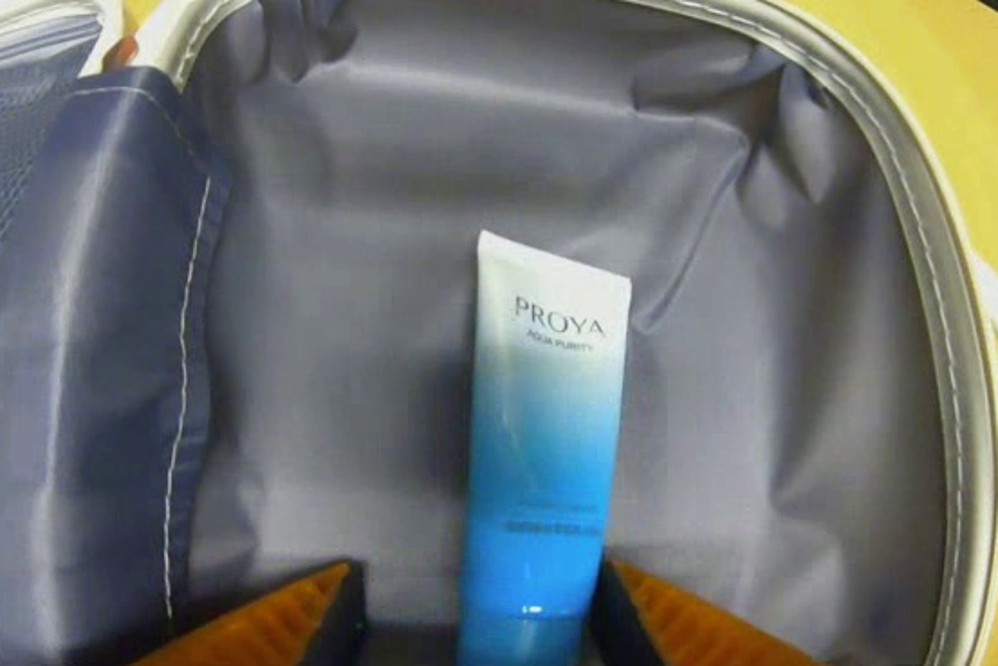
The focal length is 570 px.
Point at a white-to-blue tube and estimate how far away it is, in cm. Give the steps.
Position in the image: (535, 461)
Endpoints: (470, 458), (614, 464)
Size in pixels = sqrt((614 - 470)**2 + (464 - 458)**2) = 144 px
Real size ~ 3.6 cm
Distance = focal length * real size / size in pixels = 570 * 3.6 / 144 = 14.2 cm
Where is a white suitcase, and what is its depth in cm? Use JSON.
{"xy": [971, 443], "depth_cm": 10.7}
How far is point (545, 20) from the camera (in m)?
0.15
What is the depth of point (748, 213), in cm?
17.7
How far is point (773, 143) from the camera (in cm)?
16.8
